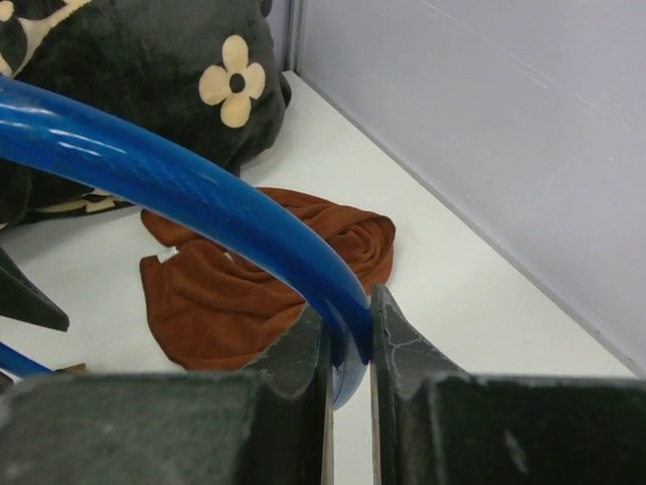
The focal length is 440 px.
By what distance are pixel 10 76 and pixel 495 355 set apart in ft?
1.96

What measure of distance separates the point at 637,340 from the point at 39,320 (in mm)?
655

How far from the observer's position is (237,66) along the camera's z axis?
22.57 inches

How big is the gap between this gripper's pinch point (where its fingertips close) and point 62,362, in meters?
0.43

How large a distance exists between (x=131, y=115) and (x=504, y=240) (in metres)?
0.54

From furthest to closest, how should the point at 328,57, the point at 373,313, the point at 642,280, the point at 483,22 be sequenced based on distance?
1. the point at 328,57
2. the point at 483,22
3. the point at 642,280
4. the point at 373,313

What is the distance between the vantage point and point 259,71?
603mm

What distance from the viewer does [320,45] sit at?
2.734 ft

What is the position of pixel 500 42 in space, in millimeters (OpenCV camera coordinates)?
(228, -256, 540)

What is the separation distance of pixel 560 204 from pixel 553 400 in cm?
60.8

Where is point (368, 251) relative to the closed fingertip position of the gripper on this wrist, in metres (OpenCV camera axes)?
(0.050, -0.006, 0.415)

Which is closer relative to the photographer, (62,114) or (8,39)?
(62,114)

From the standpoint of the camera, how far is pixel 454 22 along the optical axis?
0.58 meters

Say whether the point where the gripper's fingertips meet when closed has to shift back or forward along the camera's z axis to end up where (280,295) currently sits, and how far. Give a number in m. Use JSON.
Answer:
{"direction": "forward", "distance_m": 0.357}

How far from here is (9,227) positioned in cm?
53.1

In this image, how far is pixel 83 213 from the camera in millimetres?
582

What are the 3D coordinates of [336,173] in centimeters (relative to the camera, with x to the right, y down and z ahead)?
(2.4, -11.1, 70.2)

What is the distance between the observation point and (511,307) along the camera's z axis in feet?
1.87

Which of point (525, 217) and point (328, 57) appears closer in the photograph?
point (525, 217)

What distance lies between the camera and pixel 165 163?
7.6cm

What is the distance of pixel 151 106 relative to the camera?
0.53 m

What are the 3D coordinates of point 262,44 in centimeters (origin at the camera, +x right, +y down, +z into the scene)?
(-8.1, -27.3, 61.1)

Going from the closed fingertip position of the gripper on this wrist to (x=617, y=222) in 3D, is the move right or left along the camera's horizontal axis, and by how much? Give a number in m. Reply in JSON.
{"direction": "right", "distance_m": 0.350}

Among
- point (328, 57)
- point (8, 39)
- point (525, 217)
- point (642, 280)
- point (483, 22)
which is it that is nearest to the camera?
point (8, 39)

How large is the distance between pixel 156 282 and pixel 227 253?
0.284 ft

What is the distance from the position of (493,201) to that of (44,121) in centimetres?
65.1

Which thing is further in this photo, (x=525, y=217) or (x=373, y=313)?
(x=525, y=217)
